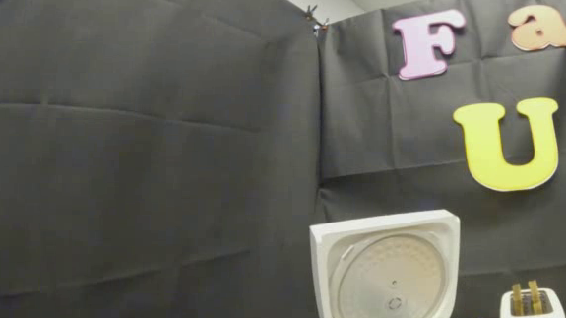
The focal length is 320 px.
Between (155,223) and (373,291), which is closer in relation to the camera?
(373,291)

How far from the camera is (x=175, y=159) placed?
80.5cm

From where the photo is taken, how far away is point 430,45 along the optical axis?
3.416 ft

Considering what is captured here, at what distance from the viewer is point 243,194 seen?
3.089 ft

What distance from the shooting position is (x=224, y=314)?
2.508 ft

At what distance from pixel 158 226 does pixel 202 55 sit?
576 millimetres

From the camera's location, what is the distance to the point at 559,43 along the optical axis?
69.8cm

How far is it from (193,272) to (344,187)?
63.3 centimetres

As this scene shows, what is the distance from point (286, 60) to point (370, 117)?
438 mm

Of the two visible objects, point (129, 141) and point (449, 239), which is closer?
point (449, 239)

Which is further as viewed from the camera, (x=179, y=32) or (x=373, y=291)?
(x=179, y=32)

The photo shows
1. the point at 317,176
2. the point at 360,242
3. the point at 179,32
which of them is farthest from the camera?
the point at 317,176

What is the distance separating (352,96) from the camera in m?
1.214

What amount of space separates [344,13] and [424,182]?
104.25 inches

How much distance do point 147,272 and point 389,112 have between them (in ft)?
3.155

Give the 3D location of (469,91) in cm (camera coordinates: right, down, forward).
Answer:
(60.2, -28.2, 90.3)

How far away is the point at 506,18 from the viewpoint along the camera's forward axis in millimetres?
856

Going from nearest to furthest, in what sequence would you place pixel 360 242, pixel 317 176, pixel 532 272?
pixel 360 242, pixel 532 272, pixel 317 176

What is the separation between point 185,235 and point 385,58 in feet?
3.220

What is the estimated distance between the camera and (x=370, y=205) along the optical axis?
103.6 cm

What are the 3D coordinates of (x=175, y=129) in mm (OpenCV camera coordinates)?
(-296, -94, 820)

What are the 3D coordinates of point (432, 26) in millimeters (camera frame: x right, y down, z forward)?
(553, -643, 1080)

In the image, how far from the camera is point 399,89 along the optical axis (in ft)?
3.562
